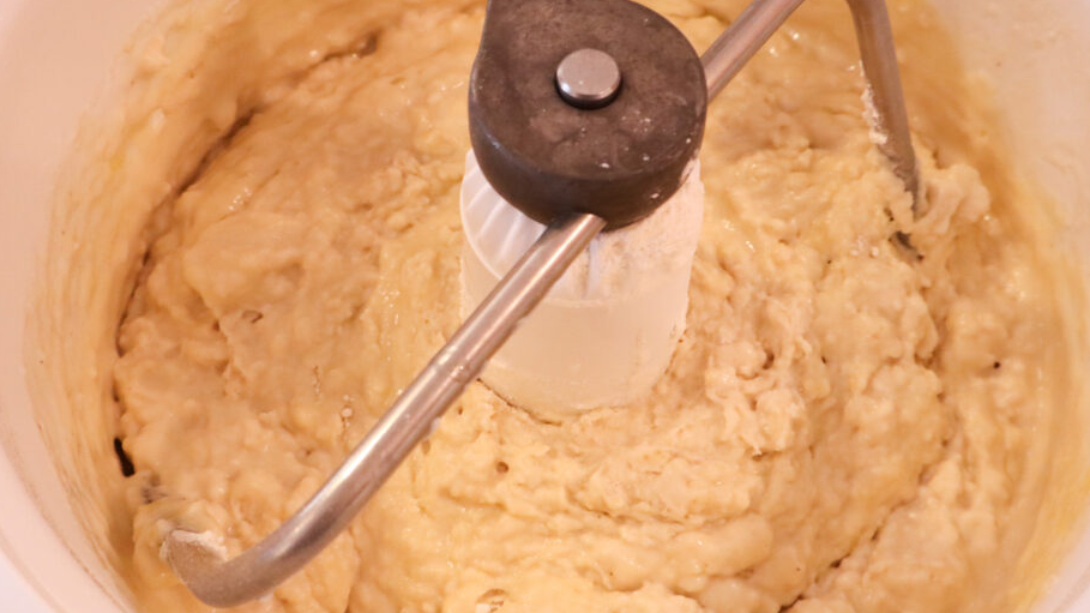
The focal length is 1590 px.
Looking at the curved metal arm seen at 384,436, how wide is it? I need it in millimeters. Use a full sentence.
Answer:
A gripper closing on the curved metal arm seen at 384,436 needs an opening of about 8 millimeters.
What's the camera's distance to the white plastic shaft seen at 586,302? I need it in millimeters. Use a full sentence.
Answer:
The camera is separated from the white plastic shaft seen at 586,302 by 368 millimeters.
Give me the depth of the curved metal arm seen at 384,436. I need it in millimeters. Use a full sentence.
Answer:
Measured from the camera, the curved metal arm seen at 384,436 is 311 millimeters away.
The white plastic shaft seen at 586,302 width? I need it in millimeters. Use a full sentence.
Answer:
Edge to edge, the white plastic shaft seen at 586,302 spans 53 millimeters.
